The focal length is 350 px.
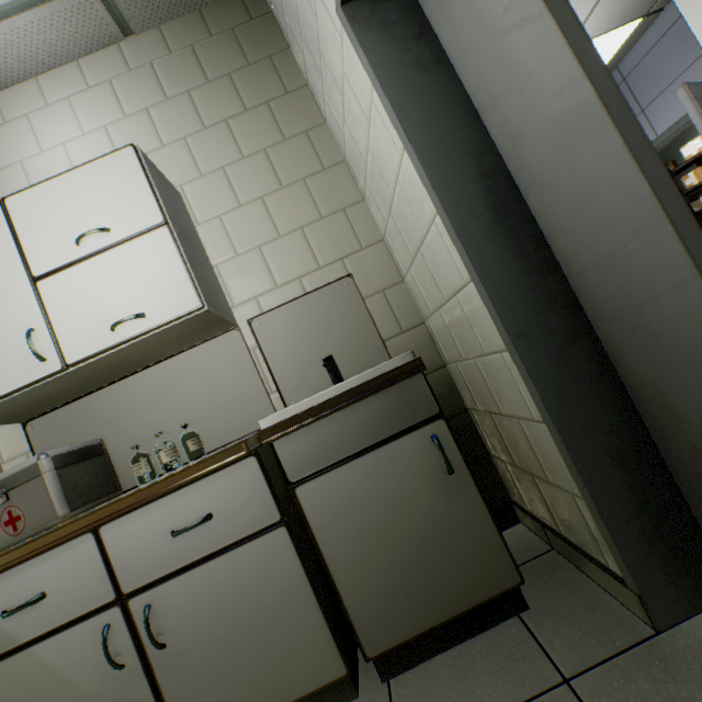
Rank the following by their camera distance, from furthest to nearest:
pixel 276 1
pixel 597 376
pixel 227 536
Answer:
pixel 276 1, pixel 227 536, pixel 597 376

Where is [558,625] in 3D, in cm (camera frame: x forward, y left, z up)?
(111, -66, -87)

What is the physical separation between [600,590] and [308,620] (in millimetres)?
977

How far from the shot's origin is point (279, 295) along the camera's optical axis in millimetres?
1867

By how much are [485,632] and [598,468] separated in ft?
2.33

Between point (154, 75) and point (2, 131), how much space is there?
89cm

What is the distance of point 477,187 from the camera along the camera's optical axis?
108cm

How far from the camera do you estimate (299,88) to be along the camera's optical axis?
78.0 inches

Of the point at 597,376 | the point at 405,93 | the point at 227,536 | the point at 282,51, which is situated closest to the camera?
the point at 597,376

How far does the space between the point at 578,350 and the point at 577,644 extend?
863 millimetres

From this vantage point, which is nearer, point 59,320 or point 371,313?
point 59,320

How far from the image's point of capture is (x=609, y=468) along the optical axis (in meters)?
1.00

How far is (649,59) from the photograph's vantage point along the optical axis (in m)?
4.27

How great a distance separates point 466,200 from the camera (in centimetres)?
108

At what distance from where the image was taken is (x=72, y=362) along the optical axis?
1.42 metres

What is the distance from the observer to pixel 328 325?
184cm

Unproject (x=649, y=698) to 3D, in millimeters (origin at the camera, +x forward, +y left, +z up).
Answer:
(831, -708, -822)

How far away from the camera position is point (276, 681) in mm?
1157

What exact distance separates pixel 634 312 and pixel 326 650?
1.38m

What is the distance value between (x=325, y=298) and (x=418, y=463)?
99 cm

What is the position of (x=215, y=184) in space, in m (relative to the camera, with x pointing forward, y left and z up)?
(1.93, 0.74, 0.91)

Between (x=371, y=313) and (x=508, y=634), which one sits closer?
(x=508, y=634)

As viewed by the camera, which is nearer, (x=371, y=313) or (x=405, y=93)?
(x=405, y=93)
